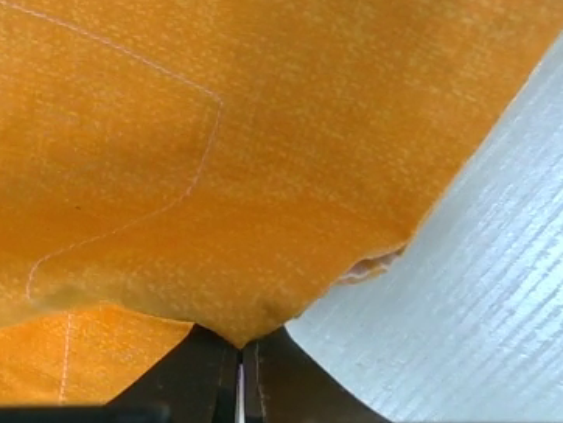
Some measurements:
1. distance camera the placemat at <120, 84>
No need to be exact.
13 cm
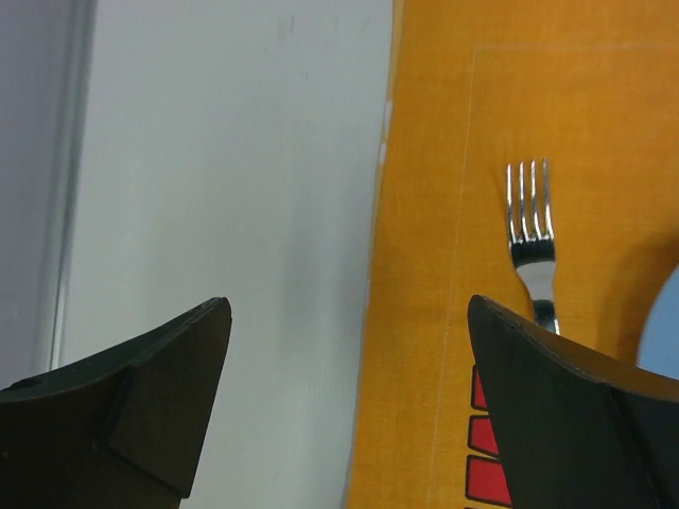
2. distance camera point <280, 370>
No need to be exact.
26 cm
